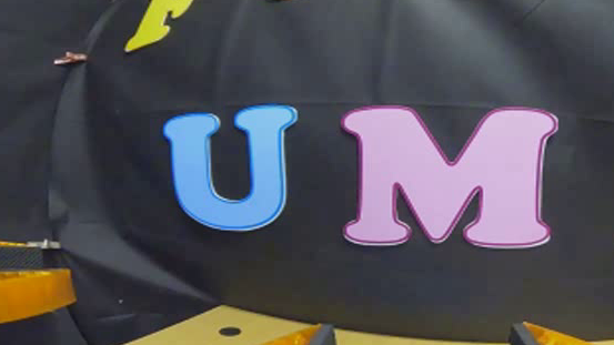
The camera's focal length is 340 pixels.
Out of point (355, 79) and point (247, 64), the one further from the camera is point (247, 64).
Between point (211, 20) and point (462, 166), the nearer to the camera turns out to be point (462, 166).
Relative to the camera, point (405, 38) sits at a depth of 21 in.
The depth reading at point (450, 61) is 20 in.
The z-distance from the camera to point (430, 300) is 23 in.
